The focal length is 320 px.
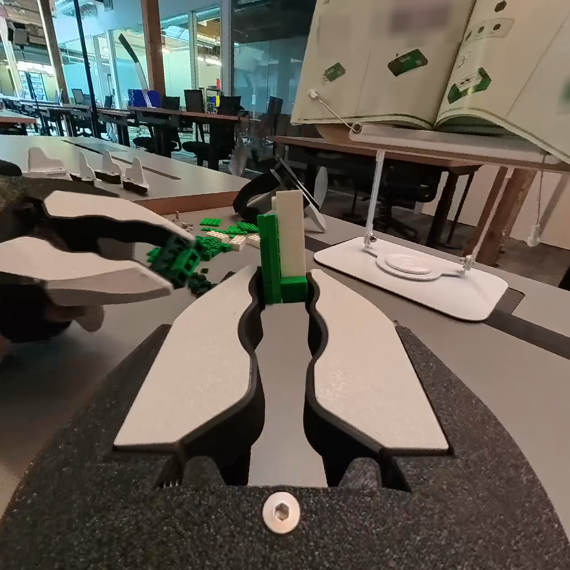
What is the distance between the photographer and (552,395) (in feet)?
0.787

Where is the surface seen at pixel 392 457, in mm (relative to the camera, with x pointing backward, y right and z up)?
(-61, 21, -34)

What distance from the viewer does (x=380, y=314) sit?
99 mm

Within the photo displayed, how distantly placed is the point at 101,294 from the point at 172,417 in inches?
4.44

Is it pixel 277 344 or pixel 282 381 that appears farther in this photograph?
pixel 277 344

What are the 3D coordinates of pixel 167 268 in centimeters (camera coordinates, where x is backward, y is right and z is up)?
(-17.7, -6.6, 0.8)

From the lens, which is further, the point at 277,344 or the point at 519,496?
the point at 277,344

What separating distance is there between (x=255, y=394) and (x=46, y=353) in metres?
0.237

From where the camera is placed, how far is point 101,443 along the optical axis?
61 mm

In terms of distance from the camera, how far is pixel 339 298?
0.106 meters

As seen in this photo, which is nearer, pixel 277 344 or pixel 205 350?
pixel 205 350

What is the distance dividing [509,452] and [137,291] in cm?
15.7

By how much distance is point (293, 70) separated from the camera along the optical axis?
4.600 metres

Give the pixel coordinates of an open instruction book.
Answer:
(478, 25)

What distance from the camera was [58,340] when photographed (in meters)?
0.248

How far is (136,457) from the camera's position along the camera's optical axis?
60mm

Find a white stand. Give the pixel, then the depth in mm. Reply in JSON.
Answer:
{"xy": [413, 269], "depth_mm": 413}

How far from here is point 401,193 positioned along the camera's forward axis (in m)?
2.378
